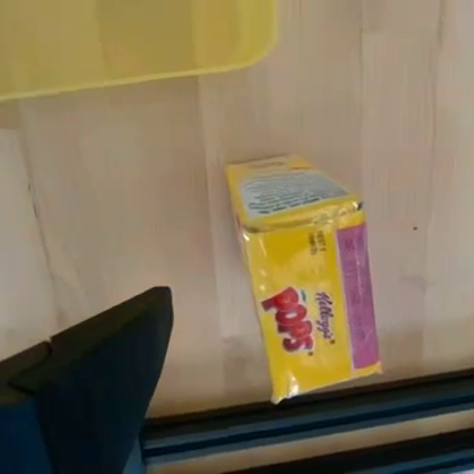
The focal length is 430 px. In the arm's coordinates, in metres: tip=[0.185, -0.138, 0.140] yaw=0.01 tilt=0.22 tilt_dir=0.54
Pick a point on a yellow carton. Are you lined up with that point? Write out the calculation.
Yellow carton: at (298, 211)
Where the gripper would land: (302, 267)
Offset right in the picture ≈ -0.001 m
Offset up in the picture ≈ 0.018 m
Picture right, in the arm's axes = (cos(yaw), sin(yaw)) = (cos(0.01), sin(0.01)) = (1.000, 0.010)
Picture up, in the arm's axes = (-sin(yaw), cos(yaw)) = (-0.010, 1.000)
Move = offset right · picture right + offset up · picture up = -0.001 · (1.000, 0.010) + 0.018 · (-0.010, 1.000) = (-0.001, 0.018) m
Goal = tip + move = (0.185, -0.138) + (-0.001, 0.018) = (0.184, -0.120) m
Length of the move = √((-0.001)² + 0.018²) = 0.018 m
Lined up (within 0.02 m)? 0.018 < 0.02, so yes
